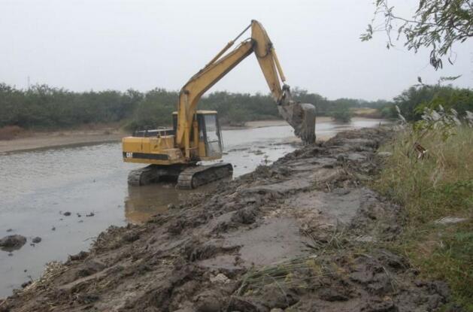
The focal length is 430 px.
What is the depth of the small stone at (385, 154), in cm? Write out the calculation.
Edges: (377, 154), (392, 154)
Actual size ≈ 30.4 cm
Size in pixels = 392 - 377 = 15 px
Distance from the camera = focal length * actual size / size in pixels = 430 * 30.4 / 15 = 871.5 cm
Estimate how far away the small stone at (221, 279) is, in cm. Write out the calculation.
Edges: (209, 278), (230, 280)
Actual size ≈ 16.7 cm
Size in pixels = sqrt((230 - 209)^2 + (280 - 278)^2) = 21 px
Distance from the camera = focal length * actual size / size in pixels = 430 * 16.7 / 21 = 342.0 cm
